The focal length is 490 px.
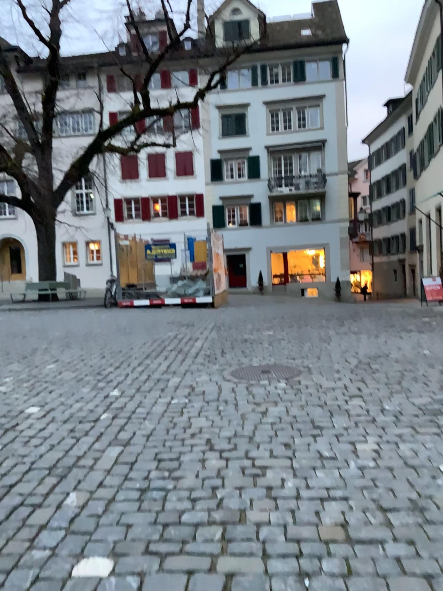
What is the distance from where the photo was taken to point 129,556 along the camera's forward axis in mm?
2156

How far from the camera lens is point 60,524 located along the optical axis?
2.48m

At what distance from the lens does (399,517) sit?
2.44 metres

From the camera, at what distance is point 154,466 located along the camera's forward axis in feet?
10.2

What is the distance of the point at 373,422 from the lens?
147 inches

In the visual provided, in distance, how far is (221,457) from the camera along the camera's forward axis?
10.6 ft

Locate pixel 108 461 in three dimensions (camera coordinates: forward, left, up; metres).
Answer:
(3.21, 0.73, -1.12)

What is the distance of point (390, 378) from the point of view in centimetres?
490

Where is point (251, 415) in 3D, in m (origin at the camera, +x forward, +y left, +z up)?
(4.04, -0.25, -1.03)

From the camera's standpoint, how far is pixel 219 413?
163 inches

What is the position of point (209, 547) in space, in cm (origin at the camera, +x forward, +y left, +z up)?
(221, 5, -115)

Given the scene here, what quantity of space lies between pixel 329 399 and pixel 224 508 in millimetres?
2035

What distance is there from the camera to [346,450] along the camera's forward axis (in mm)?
3262

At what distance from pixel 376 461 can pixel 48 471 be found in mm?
2049

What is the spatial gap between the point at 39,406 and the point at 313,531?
295 cm
